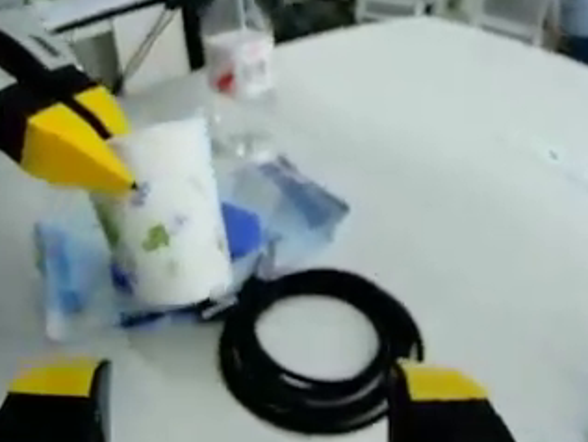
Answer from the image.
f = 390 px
Would you mind estimating how wide the paper cup is? [inches]
Answer: 2.1 inches
